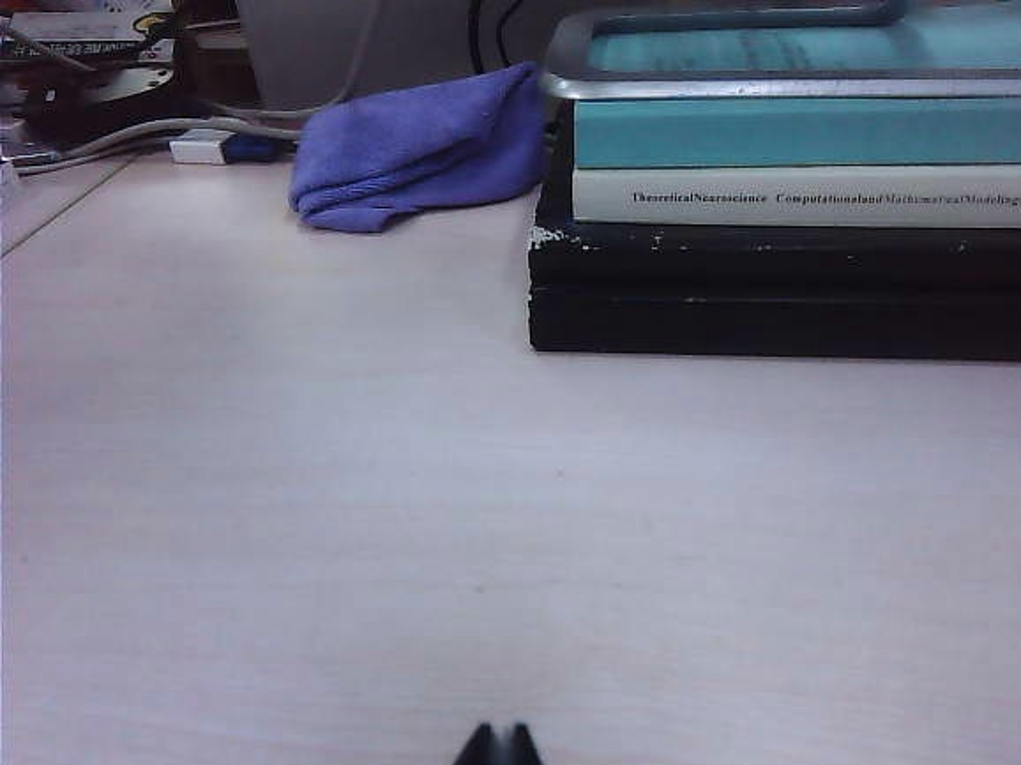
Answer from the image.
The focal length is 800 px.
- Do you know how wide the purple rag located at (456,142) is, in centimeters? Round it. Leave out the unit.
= 8
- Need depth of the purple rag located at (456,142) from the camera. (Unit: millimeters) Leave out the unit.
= 486
